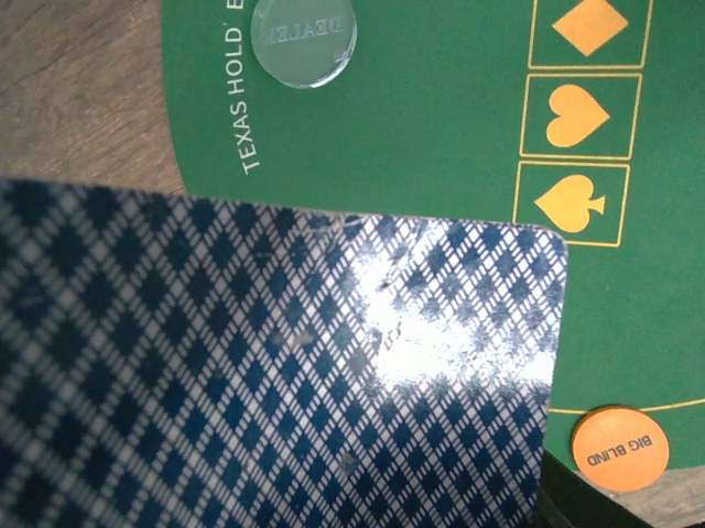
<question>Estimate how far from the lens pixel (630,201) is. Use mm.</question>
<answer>about 225 millimetres</answer>
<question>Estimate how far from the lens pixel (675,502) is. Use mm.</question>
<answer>about 241 millimetres</answer>
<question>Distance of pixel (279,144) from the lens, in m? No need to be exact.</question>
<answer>about 0.26 metres</answer>
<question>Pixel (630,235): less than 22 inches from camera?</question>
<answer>yes</answer>
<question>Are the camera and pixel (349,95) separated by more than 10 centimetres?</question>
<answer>yes</answer>
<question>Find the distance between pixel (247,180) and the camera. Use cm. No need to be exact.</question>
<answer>about 27 centimetres</answer>
